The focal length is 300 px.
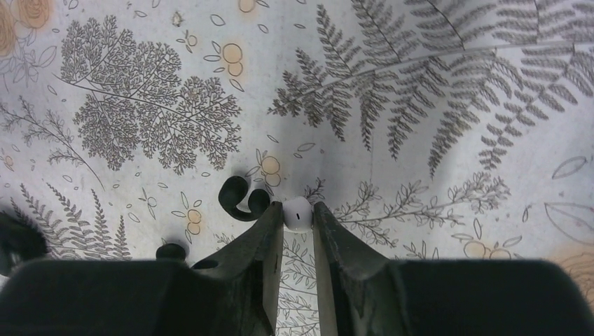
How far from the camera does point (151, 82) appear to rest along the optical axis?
0.562ft

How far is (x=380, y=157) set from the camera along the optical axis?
0.14 m

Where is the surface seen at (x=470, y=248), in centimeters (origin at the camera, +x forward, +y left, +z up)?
(13.8, -7.8, -3.5)

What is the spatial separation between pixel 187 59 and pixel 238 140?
0.05 metres

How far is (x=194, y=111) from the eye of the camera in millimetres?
167

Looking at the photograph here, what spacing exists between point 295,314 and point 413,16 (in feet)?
0.54

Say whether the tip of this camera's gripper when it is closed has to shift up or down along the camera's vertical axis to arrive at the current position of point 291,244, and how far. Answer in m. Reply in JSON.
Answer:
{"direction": "down", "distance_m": 0.022}

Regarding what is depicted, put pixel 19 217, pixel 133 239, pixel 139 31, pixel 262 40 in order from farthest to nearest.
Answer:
1. pixel 19 217
2. pixel 133 239
3. pixel 139 31
4. pixel 262 40

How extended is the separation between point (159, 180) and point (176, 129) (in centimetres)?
3.6

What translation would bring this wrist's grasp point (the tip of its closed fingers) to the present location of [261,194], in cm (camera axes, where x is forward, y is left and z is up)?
(0.9, 1.9, 0.6)

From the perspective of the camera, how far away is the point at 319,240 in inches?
4.42

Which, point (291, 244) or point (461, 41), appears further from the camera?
point (291, 244)

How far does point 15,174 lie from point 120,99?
0.12 metres

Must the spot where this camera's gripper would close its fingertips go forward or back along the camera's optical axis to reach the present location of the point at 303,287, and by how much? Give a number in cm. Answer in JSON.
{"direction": "forward", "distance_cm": 2.0}

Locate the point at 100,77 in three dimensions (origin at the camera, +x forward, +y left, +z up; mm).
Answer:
(182, 121, 57)

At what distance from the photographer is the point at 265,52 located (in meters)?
0.15

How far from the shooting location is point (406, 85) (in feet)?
0.43

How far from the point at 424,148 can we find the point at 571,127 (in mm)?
54

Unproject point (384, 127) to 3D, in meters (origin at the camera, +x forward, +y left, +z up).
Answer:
(0.138, -0.038, 0.020)

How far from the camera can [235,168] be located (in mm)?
166

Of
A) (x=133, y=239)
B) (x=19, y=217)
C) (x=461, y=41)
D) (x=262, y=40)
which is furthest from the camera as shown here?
(x=19, y=217)

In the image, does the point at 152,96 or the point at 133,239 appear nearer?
the point at 152,96

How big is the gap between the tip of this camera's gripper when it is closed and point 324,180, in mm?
19

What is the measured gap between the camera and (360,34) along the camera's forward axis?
0.436 ft

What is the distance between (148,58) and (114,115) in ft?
0.15

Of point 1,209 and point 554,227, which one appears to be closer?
point 554,227

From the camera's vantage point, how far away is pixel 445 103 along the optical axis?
12.8cm
